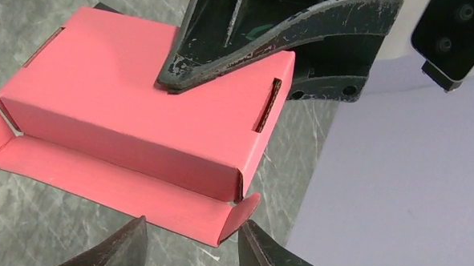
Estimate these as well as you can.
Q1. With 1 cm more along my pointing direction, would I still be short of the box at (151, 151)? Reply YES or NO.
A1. YES

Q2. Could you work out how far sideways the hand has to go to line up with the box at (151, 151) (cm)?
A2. left by 1.8 cm

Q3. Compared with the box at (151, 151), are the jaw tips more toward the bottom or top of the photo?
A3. bottom

